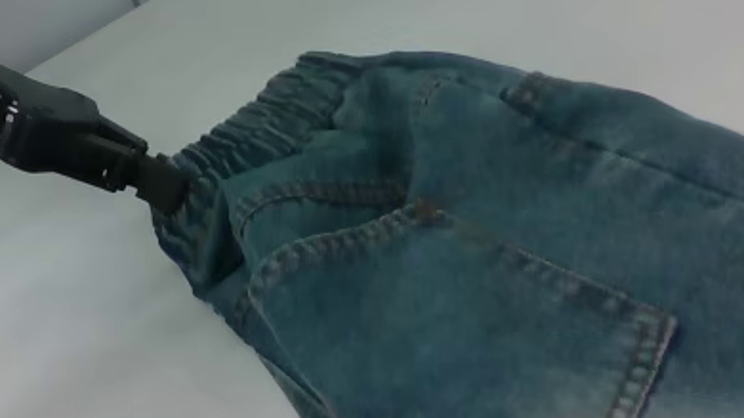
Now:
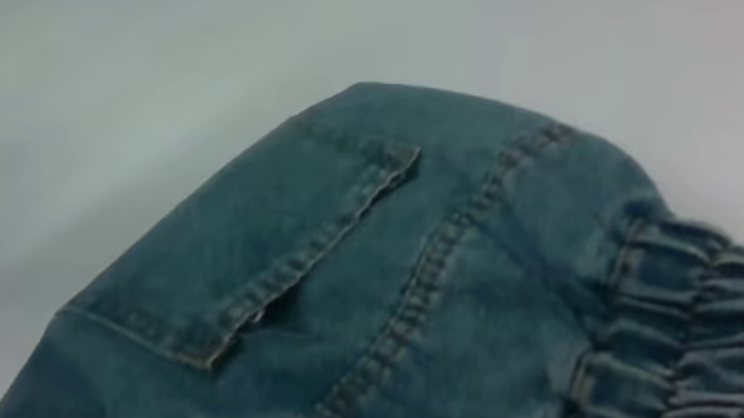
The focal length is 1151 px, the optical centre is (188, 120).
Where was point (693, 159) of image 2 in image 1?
out of view
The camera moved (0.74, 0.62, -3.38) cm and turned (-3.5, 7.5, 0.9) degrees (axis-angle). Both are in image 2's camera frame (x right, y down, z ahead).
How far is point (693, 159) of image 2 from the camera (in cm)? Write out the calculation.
Same point in image 1: out of view, so can't triangulate
Depth by eye: about 40.3 cm
